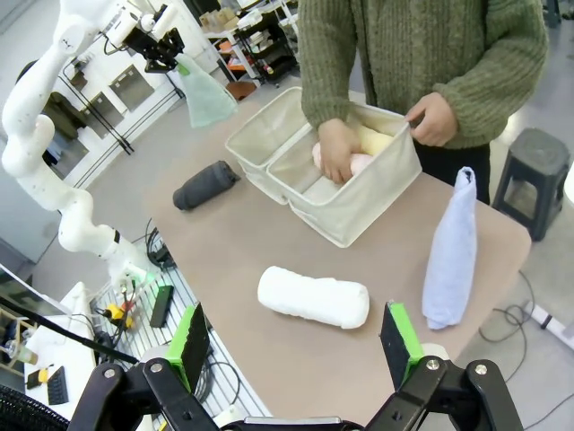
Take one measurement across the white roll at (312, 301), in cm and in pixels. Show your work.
Physical size ≈ 7.5 cm
Endpoints: (309, 319), (317, 279)
Apparent size = √((317 - 309)² + (319 - 279)²) = 41 px
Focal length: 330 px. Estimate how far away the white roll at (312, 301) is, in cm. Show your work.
Distance = focal length · physical size / apparent size = 330 · 7.5 / 41 = 60.4 cm
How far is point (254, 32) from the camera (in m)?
2.839
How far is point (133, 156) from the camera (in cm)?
378.0
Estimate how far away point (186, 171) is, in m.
1.171
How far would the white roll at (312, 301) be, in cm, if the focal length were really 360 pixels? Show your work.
Distance = focal length · physical size / apparent size = 360 · 7.5 / 41 = 65.9 cm
